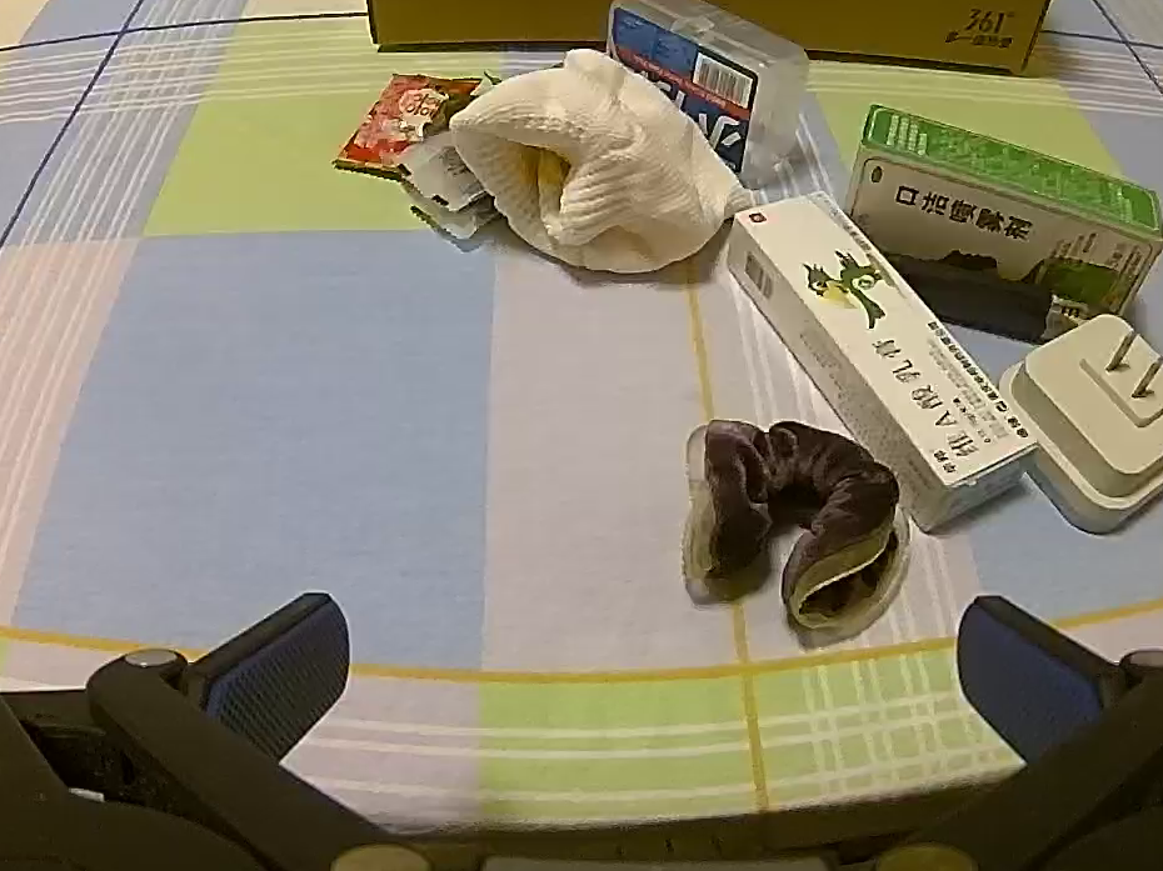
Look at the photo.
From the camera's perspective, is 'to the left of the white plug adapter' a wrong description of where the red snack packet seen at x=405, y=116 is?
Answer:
No
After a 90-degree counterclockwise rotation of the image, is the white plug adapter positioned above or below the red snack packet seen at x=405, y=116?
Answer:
Above
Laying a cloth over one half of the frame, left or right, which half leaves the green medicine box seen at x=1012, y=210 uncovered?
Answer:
Left
